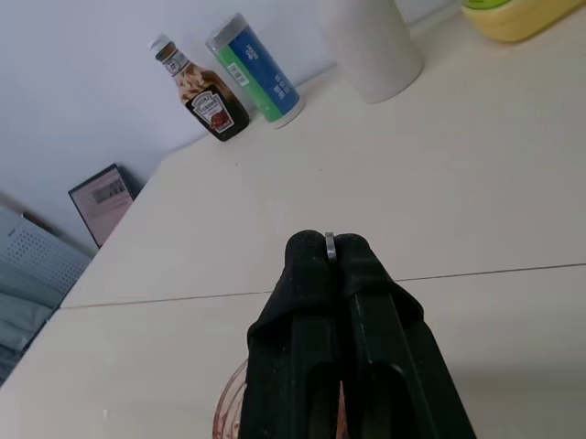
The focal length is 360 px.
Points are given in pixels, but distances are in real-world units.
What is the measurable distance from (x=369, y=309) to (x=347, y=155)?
13.32 inches

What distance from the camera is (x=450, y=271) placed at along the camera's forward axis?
22.7 centimetres

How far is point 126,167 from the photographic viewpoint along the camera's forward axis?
39.04 inches

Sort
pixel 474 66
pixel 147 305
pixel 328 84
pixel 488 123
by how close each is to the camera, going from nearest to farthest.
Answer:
pixel 488 123
pixel 474 66
pixel 147 305
pixel 328 84

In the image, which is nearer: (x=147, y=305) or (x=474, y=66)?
(x=474, y=66)

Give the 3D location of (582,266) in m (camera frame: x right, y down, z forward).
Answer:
(0.151, 0.025, 0.183)

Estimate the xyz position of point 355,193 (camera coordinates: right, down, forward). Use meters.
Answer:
(0.063, -0.024, 0.339)

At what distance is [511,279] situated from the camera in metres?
0.200

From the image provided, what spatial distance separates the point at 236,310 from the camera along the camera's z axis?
330 millimetres

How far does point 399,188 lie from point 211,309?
0.690ft

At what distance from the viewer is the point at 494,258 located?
0.702 ft

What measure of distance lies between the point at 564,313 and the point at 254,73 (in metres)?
0.452

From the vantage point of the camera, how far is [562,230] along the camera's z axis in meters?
0.201

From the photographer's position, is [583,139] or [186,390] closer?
[583,139]

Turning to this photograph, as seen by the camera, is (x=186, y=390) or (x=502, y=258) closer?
(x=502, y=258)

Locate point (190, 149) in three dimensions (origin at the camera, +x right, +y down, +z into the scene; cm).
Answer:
(-21.5, -15.3, 79.4)

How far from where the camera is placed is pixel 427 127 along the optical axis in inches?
13.33

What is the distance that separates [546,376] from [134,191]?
3.387ft

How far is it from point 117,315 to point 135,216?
0.291 m

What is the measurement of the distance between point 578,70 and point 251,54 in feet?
1.210

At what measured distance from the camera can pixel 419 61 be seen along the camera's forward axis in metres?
0.403

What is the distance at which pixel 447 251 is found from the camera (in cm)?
23.7

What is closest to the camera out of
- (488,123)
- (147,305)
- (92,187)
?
(488,123)
